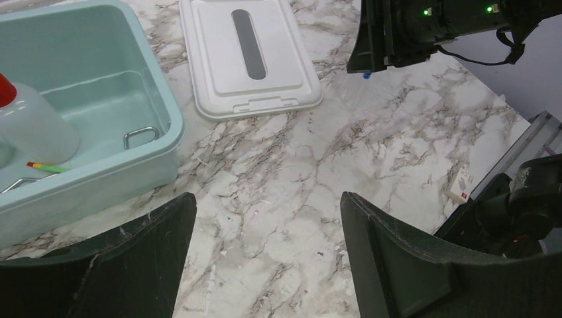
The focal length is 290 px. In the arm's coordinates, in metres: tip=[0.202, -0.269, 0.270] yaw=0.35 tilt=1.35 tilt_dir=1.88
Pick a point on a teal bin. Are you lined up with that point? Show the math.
Teal bin: pixel (77, 52)
Going straight down, the gripper lands at: (243, 264)
Offset right in the picture ≈ -0.227 m
Offset up in the picture ≈ 0.236 m
Picture right, in the arm's axes = (cos(yaw), sin(yaw)) = (cos(0.35), sin(0.35)) = (0.939, 0.343)
Picture up, in the arm's axes = (-sin(yaw), cos(yaw)) = (-0.343, 0.939)
Move = offset right · picture right + offset up · picture up = -0.227 · (0.939, 0.343) + 0.236 · (-0.343, 0.939) = (-0.294, 0.144) m
New position = tip + move = (0.202, -0.269) + (-0.294, 0.144) = (-0.092, -0.125) m
Distance to move = √((-0.294)² + 0.144²) = 0.327 m
Lined up (within 0.02 m)? 0.327 ≥ 0.02, so no
